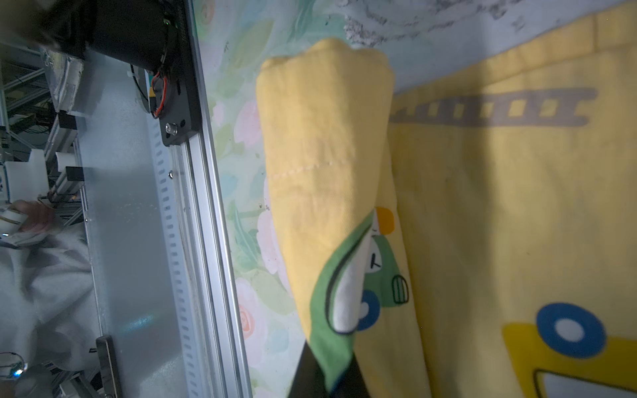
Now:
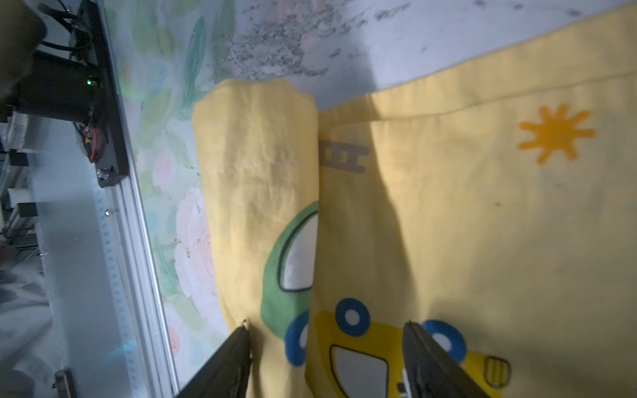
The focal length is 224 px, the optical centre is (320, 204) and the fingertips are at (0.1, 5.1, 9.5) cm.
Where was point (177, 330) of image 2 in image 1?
[253, 310]
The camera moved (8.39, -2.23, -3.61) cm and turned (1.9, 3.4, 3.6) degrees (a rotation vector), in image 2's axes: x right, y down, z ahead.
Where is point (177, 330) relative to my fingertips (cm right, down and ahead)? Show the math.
Match in image 1: (253, 310)
Lens distortion: small
With the camera's turn undone = (253, 310) rotated by (-1.9, -3.4, -3.6) degrees = (244, 326)
Parallax in x = 244 - 177 = 67 px
Pixels from centre = 244 - 320 = -76 px
Depth = (focal length * move right - pixels from centre * move ahead) / parallax = (224 * 8.39 - (-76) * (-3.61)) / 67 = (1879.36 - 274.36) / 67 = 1605 / 67 = 24.0 cm
Right of the camera: about -15.3 cm
Down from the camera: about 12.6 cm
From the fingertips = (right, down, depth) - fingertips = (-15.3, 12.6, 24.0) - (0.1, 5.1, 9.5) = (-15.4, 7.5, 14.5) cm
Between the fingers? no
